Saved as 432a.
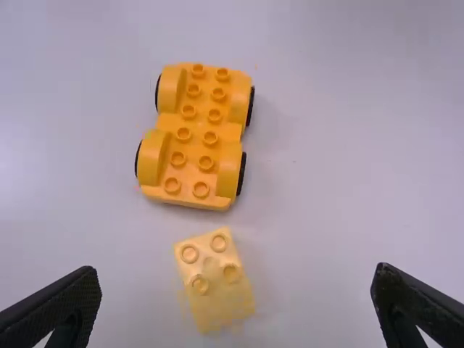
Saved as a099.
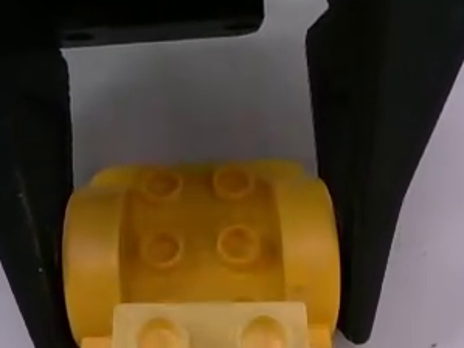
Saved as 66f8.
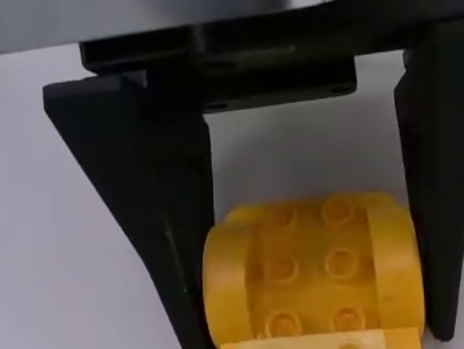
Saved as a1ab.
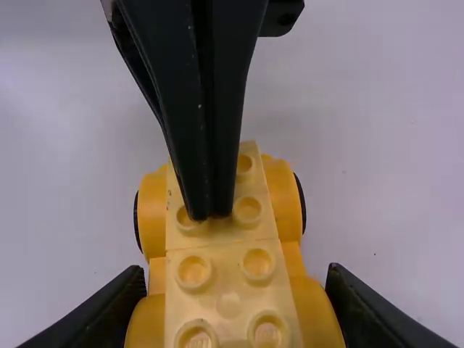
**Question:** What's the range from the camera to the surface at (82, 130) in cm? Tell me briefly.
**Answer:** About 16 cm.

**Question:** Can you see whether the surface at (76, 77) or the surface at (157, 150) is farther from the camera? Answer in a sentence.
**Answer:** I'd go with the surface at (76, 77).

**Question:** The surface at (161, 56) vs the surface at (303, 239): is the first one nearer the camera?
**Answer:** yes

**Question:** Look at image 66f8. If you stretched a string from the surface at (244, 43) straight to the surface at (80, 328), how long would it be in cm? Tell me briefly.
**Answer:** Just about 11 cm.

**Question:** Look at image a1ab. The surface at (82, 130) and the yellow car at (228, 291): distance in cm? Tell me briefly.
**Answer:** roughly 13 cm

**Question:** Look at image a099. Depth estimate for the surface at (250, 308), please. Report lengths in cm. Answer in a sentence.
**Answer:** It's roughly 10 cm from the lens.

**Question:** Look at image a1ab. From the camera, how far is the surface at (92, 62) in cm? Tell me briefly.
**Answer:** Close to 20 cm.

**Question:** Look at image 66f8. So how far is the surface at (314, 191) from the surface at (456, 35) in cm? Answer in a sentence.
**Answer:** The distance is about 9 cm.

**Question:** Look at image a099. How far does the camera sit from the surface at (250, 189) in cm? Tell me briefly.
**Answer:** About 13 cm.

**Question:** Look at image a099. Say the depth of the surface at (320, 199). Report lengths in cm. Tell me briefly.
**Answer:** About 12 cm from the camera.

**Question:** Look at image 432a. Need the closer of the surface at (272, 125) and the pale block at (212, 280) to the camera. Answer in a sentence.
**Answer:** The pale block at (212, 280) sits closer.

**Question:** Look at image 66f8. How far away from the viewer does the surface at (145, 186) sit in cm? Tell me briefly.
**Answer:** Estimated at 12 cm.

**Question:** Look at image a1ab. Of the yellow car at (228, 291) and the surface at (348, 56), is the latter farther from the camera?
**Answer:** yes

